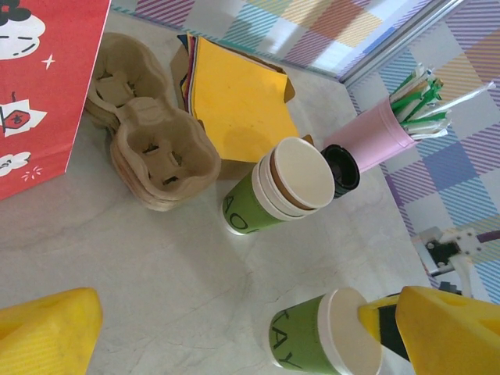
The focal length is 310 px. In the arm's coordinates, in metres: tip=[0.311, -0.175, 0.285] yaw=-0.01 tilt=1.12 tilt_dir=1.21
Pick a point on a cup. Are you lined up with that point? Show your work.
Cup: pixel (312, 340)
Going straight down, the gripper lands at: (80, 354)
Gap right in the image ≈ 0.189 m
Gap up in the image ≈ 0.013 m
Image right, in the arm's axes = (cos(yaw), sin(yaw)) = (cos(-0.01), sin(-0.01)) = (1.000, -0.010)
Image up, in the arm's axes = (-sin(yaw), cos(yaw)) = (0.010, 1.000)
Move = gap right × image right + gap up × image up = 0.189 × (1.000, -0.010) + 0.013 × (0.010, 1.000) = (0.189, 0.011) m
Goal = tip + move = (0.311, -0.175) + (0.189, 0.011) = (0.500, -0.164) m
Distance to move = √(0.189² + 0.011²) = 0.189 m
Lined up (within 0.02 m)? 0.189 ≥ 0.02, so no
